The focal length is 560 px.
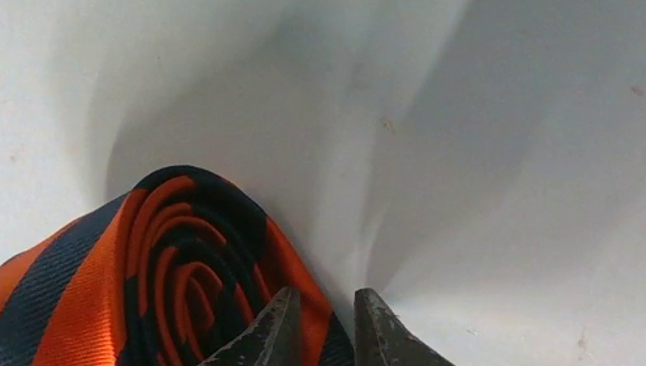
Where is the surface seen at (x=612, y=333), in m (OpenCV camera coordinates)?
(0.070, 0.036, 0.132)

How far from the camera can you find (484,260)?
0.456 feet

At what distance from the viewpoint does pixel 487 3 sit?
0.424 feet

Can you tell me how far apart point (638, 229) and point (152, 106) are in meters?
0.131

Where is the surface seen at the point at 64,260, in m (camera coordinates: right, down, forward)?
(-0.056, 0.017, 0.121)

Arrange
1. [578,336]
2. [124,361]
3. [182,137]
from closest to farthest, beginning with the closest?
[124,361]
[578,336]
[182,137]

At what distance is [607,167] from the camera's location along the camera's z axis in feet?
0.415

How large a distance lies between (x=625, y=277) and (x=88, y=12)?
15.9cm

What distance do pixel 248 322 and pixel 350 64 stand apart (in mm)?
69

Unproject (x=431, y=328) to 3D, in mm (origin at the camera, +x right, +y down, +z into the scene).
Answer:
(29, 39, 147)

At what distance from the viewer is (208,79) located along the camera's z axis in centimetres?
15.6

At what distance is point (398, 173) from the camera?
0.143m

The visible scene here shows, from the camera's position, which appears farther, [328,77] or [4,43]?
[4,43]

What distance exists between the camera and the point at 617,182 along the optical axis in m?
0.126

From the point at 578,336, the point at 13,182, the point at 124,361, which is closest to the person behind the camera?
the point at 124,361

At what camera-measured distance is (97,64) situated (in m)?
0.167

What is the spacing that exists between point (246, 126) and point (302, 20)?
0.031 metres

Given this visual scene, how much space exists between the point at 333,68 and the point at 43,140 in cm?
9.9

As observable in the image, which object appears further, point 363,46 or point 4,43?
point 4,43

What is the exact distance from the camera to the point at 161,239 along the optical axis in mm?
127

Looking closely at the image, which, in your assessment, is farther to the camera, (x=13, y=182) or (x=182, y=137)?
(x=13, y=182)

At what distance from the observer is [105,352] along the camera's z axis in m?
0.108

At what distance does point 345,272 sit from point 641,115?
80 mm
